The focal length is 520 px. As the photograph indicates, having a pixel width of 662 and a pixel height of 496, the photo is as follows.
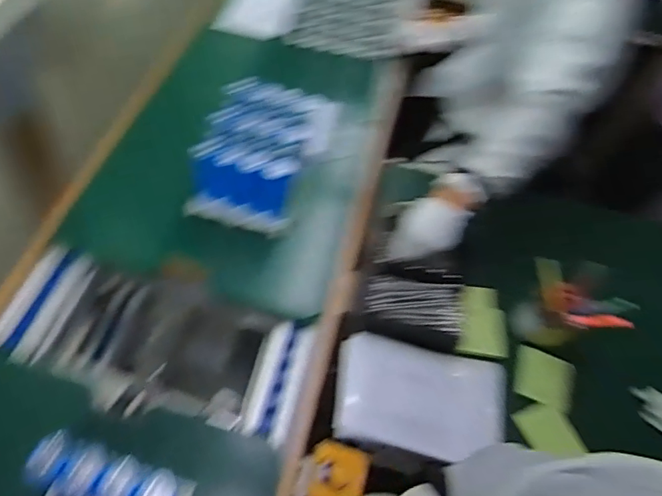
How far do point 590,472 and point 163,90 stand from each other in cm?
97.7

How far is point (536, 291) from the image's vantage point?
36.45 inches

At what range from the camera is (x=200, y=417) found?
84.2 cm

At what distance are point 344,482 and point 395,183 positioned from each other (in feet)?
2.11

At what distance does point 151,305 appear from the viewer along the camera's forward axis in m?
1.29

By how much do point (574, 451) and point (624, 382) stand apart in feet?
0.54

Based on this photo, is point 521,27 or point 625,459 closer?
point 625,459

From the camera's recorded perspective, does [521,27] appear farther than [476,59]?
No

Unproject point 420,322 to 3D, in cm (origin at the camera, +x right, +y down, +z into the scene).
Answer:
(14.6, 12.4, 90.6)

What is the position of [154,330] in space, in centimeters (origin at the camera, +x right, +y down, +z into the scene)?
(-45.3, 21.1, 130.6)

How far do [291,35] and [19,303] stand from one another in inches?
36.16

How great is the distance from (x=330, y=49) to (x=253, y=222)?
24.29 inches

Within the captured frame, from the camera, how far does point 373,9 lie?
1214 millimetres

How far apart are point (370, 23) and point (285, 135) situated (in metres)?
0.48

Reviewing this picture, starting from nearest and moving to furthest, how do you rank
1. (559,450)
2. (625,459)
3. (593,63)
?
1. (625,459)
2. (559,450)
3. (593,63)

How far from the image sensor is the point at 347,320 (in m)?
0.90

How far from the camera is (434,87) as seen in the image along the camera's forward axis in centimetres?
135.8

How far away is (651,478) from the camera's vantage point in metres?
0.36

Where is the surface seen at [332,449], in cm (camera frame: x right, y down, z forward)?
(0.0, 29.1, 77.5)

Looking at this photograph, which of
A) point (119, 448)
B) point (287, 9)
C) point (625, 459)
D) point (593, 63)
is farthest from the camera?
point (287, 9)

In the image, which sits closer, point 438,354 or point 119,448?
point 119,448

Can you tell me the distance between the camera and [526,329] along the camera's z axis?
943 millimetres

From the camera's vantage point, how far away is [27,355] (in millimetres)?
790
